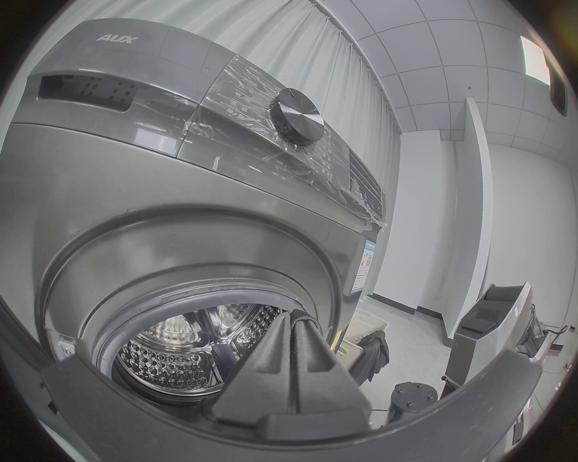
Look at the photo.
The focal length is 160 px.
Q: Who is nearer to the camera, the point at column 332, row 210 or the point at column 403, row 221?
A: the point at column 332, row 210
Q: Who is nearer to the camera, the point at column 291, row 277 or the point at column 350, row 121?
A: the point at column 291, row 277
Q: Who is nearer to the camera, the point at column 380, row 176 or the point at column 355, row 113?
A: the point at column 355, row 113
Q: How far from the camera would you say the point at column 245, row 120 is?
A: 10.6 centimeters
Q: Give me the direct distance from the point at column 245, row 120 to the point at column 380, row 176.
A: 196.3 centimeters
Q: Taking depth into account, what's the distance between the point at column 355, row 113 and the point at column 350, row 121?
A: 16.2 centimeters
